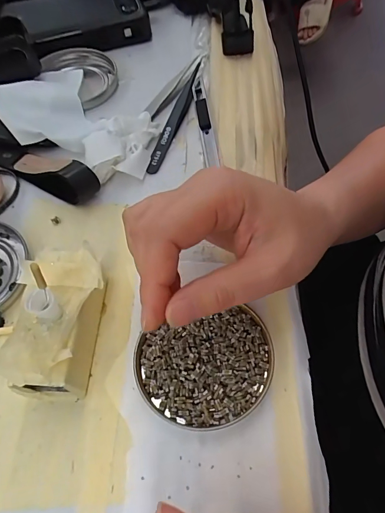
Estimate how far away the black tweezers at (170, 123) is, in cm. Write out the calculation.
Edges: (201, 62), (146, 173)
Real size across the view ~ 10.6 cm
Size in the image = sqrt((201 - 146)**2 + (173 - 62)**2) = 124 px
Focal length ~ 360 px
Distance from the camera = focal length * real size / size in the image = 360 * 10.6 / 124 = 30.8 cm
